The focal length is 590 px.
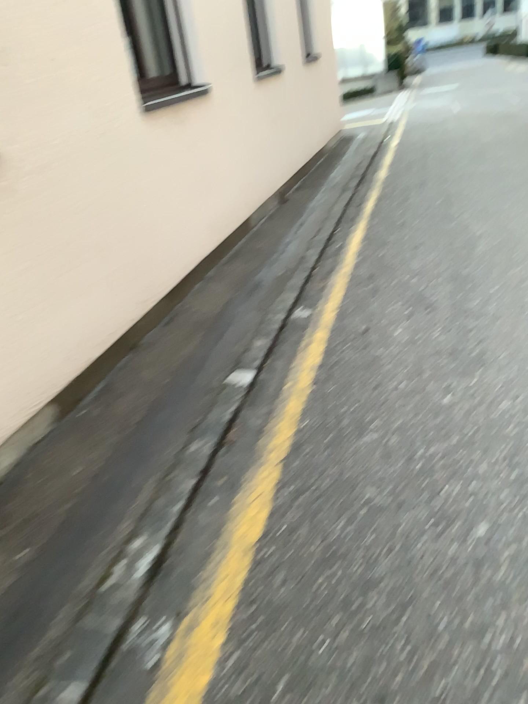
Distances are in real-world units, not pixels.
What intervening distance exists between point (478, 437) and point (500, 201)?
341cm

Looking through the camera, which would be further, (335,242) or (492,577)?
(335,242)

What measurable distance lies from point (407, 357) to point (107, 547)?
5.17 feet

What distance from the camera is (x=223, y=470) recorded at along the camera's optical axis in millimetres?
2178

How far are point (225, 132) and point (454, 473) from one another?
3.57 m

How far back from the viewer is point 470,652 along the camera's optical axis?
136 cm

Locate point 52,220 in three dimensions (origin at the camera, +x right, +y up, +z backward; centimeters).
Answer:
(-89, 53, -249)

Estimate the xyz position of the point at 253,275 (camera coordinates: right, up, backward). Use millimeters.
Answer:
(-67, 476, -4035)

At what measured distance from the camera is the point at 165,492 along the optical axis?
2.03 metres

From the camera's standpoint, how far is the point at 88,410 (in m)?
2.59

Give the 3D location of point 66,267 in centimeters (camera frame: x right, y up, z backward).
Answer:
(-86, 34, -258)

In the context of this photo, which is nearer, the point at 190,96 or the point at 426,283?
the point at 426,283

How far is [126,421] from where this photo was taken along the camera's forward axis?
2479 mm

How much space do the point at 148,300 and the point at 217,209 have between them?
141 cm

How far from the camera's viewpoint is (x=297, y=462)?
2.15m

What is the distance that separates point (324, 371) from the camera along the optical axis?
8.99 ft

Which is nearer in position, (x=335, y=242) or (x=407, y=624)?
(x=407, y=624)

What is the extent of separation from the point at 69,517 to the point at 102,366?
1.02 metres

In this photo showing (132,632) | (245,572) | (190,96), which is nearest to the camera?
(132,632)

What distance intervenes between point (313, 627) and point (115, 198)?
2276 mm

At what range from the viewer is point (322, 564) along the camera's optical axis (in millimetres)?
1688

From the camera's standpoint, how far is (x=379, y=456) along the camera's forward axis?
2.10 meters

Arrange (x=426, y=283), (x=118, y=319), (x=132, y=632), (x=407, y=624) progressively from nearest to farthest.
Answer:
(x=407, y=624)
(x=132, y=632)
(x=118, y=319)
(x=426, y=283)
